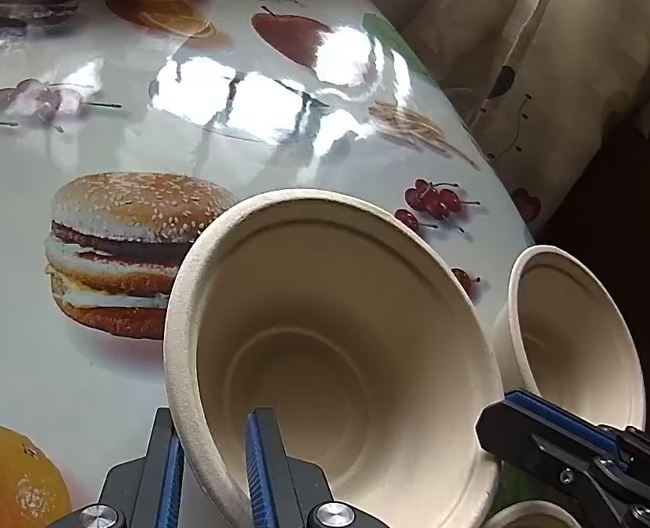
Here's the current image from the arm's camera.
Operator: How far off is point (607, 185) from point (235, 391) in meters? Leave out the unit.
Robot: 0.936
Operator: what is distance of point (235, 391) to the camera
Use meters. Leave out the unit.
Robot: 0.162
Operator: Range to point (469, 99) in meters? Leave out the unit.
Robot: 0.673
Operator: Which sits closer to the camera, point (272, 149) or point (607, 185), in this frame?
Robot: point (272, 149)
Operator: Estimate the distance between the camera and point (207, 401). Use meters. Leave out the unit.
Robot: 0.146
Operator: Which is farther away in this picture, point (213, 159) or point (288, 117)?
Robot: point (288, 117)
